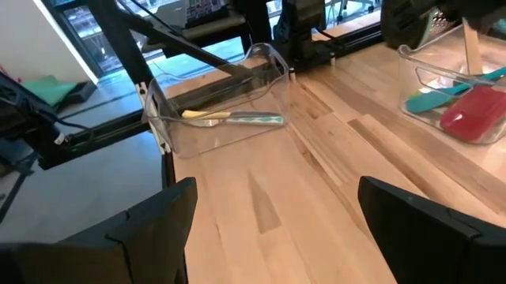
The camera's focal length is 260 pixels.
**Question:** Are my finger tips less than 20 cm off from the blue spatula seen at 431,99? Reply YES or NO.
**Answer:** NO

